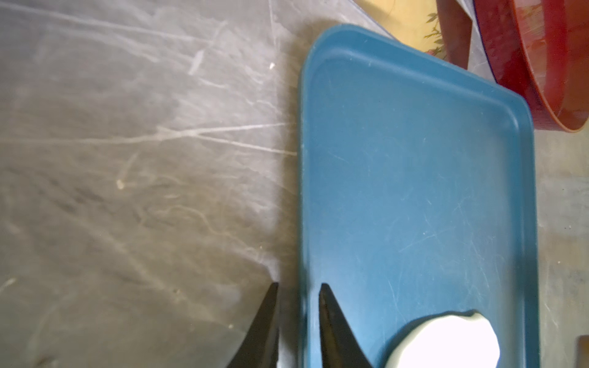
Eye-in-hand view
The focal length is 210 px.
required end effector move to reach the blue tray at pixel (414,159): 0.080 m to the right; 0.035 m up; 0.068 m forward
